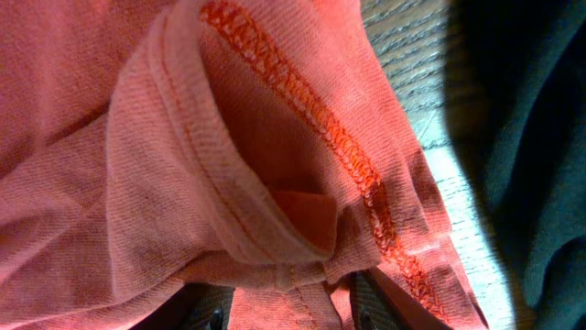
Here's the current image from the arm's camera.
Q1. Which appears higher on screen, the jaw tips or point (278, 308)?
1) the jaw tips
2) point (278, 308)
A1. 1

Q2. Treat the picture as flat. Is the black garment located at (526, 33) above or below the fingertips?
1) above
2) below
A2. 1

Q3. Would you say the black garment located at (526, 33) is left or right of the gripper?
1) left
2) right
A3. 2

